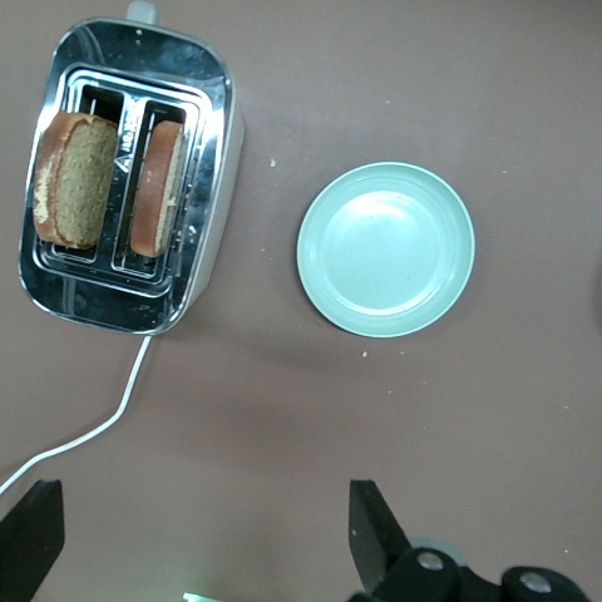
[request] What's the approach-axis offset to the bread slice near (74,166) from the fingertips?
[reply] 21.9 centimetres from the fingertips.
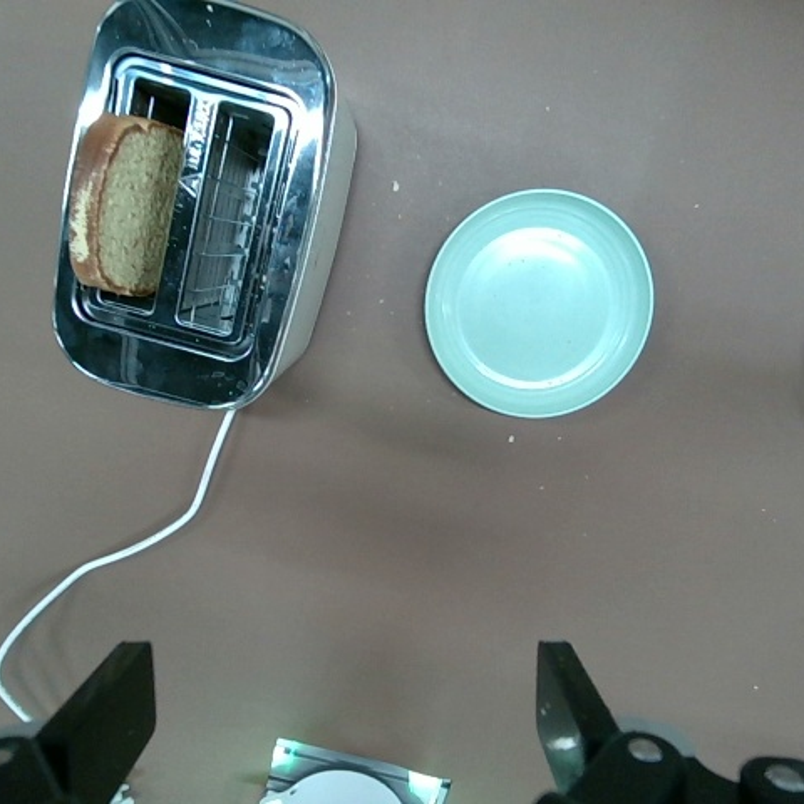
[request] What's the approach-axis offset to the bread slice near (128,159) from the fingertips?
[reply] 22.0 centimetres from the fingertips.
